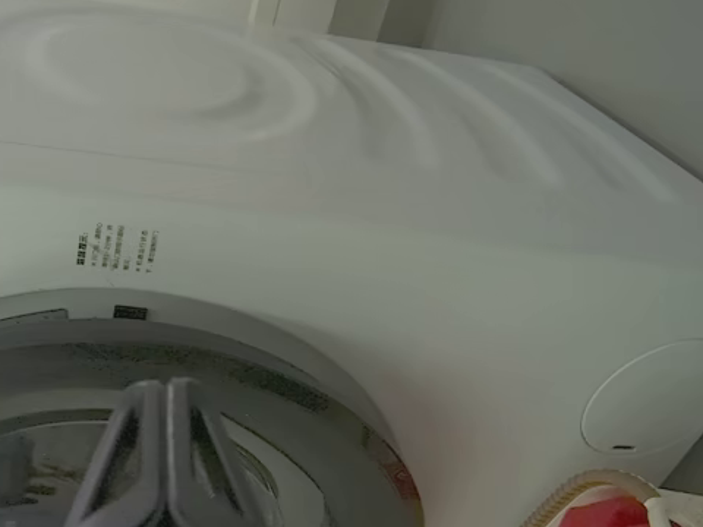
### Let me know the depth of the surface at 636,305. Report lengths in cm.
That's 57.4 cm.

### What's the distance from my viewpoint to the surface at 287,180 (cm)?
I'd say 51.0 cm.

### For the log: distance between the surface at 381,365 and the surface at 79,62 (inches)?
Close to 14.9 in.

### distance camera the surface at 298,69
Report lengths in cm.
76.9 cm from the camera.

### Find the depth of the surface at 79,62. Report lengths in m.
Roughly 0.633 m.

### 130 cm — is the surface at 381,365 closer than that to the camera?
Yep.

